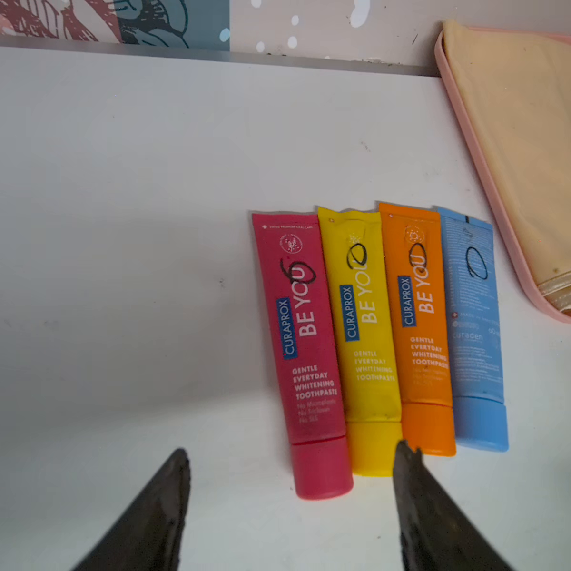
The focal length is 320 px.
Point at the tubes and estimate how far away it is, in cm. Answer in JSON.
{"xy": [369, 336], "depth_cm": 17.5}
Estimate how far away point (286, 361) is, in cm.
16.6
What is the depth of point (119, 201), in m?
0.20
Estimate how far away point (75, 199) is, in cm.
19.3
